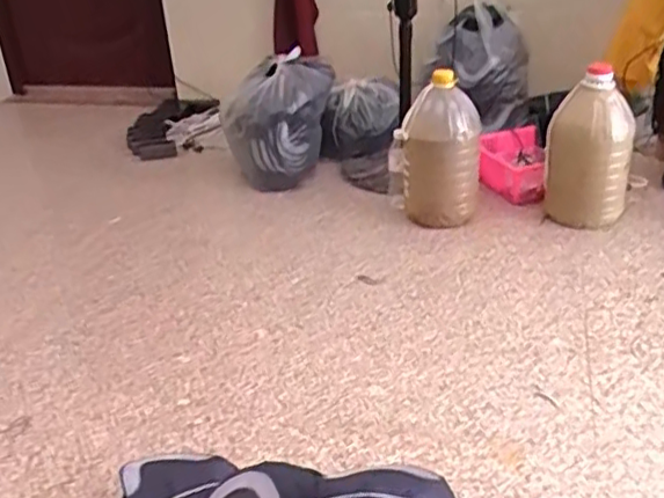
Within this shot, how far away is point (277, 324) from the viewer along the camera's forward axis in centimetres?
143.2

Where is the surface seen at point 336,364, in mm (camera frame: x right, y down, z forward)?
(9, 218, 1341)

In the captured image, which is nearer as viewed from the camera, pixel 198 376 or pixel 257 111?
pixel 198 376

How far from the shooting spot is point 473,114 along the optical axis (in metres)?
1.701

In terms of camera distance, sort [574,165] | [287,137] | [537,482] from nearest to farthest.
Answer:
[537,482]
[574,165]
[287,137]

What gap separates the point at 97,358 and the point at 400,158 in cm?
84.8

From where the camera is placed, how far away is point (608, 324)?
1.422 meters

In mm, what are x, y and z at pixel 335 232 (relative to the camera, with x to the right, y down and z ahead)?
(9, -42, 1773)

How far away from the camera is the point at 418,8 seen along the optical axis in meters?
1.938

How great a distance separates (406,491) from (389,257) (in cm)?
85.4

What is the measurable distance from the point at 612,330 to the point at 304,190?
35.31 inches

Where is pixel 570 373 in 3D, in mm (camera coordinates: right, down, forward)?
(437, 228, 1300)

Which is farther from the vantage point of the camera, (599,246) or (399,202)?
(399,202)

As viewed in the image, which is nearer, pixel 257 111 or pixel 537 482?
pixel 537 482

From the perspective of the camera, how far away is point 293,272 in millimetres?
1563

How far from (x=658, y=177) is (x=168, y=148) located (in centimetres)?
139.2

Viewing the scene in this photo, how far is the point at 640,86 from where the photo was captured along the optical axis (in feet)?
6.898

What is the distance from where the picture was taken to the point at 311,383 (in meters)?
1.304

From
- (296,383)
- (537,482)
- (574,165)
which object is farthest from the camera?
(574,165)

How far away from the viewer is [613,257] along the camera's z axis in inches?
63.93

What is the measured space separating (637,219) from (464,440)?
0.905 metres

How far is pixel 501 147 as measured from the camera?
6.509 ft

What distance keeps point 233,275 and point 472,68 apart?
39.44 inches
